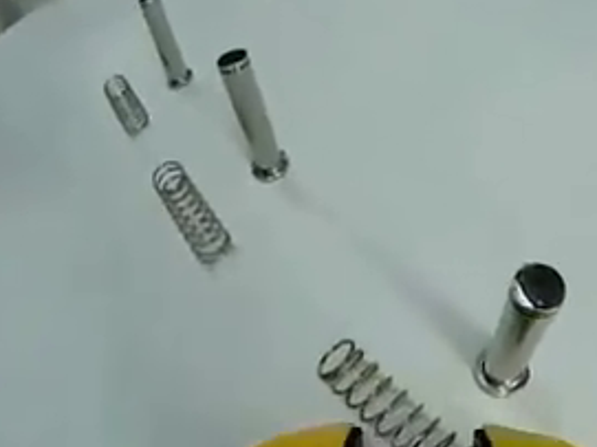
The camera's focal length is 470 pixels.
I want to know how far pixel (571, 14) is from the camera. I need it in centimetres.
26.4 cm
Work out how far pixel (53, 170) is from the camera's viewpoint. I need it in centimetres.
25.3 cm
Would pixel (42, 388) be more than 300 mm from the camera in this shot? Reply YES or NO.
NO
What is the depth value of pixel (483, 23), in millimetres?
266 mm
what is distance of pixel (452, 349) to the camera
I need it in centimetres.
13.9 cm
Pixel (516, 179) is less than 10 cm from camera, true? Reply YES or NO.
NO
